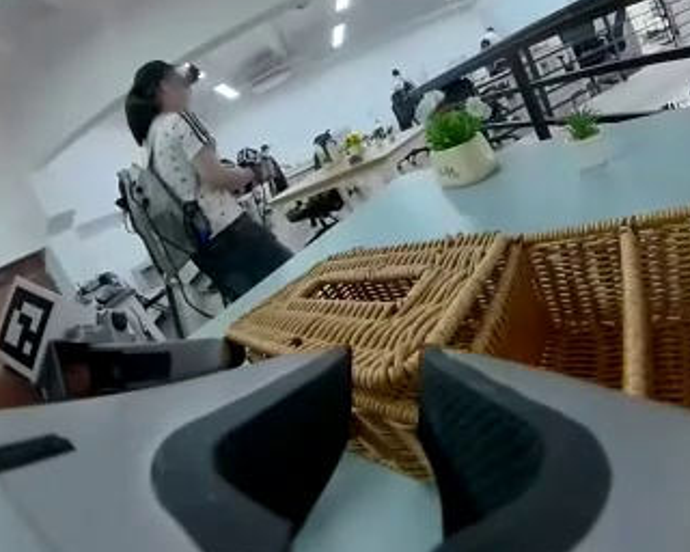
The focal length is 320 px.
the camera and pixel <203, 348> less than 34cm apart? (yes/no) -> Yes.
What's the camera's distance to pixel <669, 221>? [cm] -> 11.6cm.
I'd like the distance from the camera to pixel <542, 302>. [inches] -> 7.6in.
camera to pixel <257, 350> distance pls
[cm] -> 23.2cm.
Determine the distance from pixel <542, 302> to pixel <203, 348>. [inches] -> 9.0in.
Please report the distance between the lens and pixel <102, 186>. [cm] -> 328.6cm.
